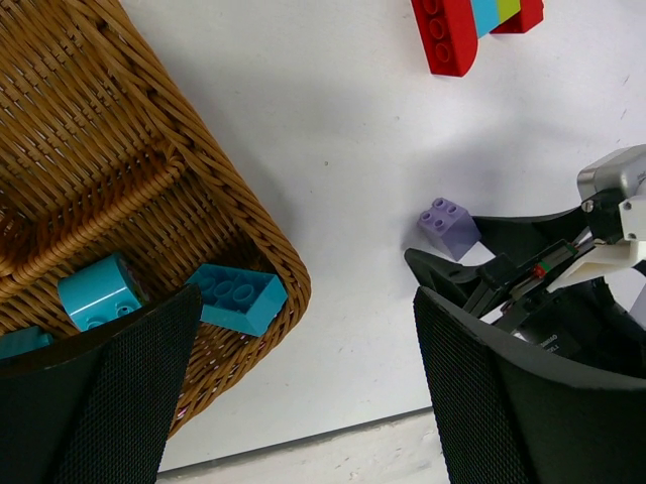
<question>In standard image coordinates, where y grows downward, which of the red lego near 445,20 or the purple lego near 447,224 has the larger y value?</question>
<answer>the purple lego</answer>
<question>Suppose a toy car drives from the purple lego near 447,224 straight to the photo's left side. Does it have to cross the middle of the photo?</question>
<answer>yes</answer>
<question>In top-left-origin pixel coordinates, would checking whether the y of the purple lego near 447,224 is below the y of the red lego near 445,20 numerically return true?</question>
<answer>no</answer>
